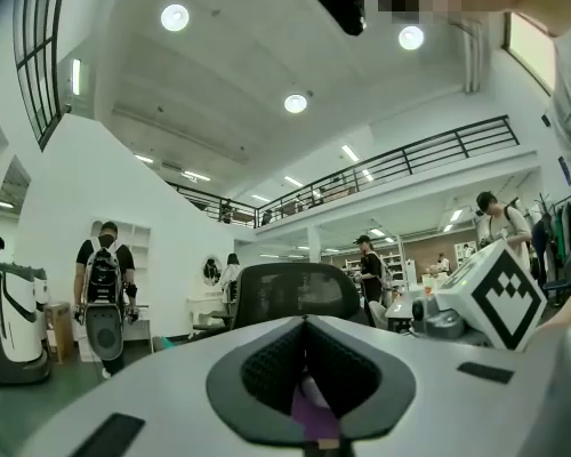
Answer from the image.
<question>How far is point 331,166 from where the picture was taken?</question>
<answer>It's roughly 5.06 metres from the lens.</answer>
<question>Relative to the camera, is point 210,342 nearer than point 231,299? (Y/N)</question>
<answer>Y.</answer>
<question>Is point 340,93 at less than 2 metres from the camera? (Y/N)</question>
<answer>N.</answer>
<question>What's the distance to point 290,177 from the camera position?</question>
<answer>Depth: 5.86 metres.</answer>
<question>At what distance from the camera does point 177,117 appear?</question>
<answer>3.97 metres.</answer>
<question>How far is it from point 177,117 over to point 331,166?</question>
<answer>Straight line: 4.69 metres.</answer>
